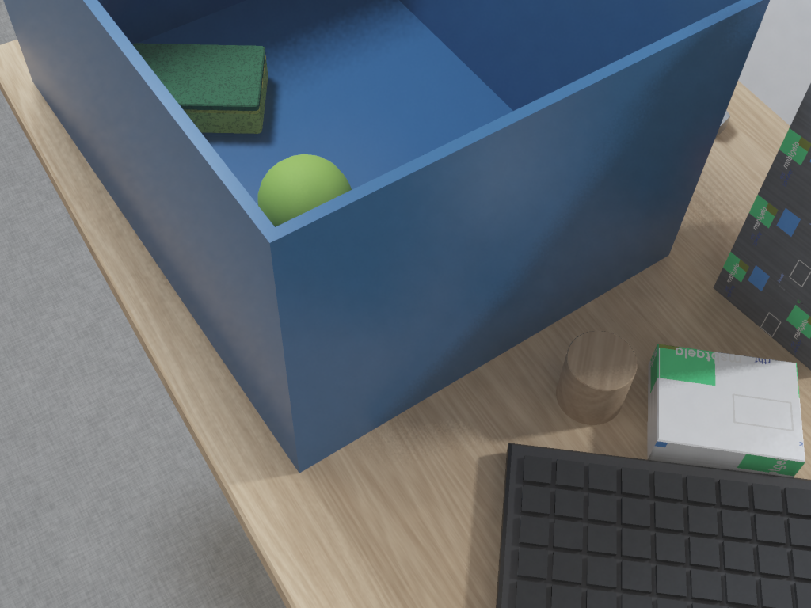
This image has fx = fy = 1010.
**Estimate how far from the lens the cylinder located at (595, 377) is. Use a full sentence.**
Judging by eye, the cylinder located at (595, 377) is 59.5 centimetres from the camera.

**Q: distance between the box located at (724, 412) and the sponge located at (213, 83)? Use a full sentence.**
Measured point to point, the box located at (724, 412) and the sponge located at (213, 83) are 42.5 centimetres apart.

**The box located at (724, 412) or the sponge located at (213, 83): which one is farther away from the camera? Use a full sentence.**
In terms of distance to the camera, between the box located at (724, 412) and the sponge located at (213, 83) the larger belongs to the sponge.

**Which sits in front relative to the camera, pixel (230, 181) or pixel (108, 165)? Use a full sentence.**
Pixel (230, 181) and pixel (108, 165) differ in depth, and the closer of them is pixel (230, 181).

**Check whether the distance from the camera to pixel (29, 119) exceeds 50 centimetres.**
Yes

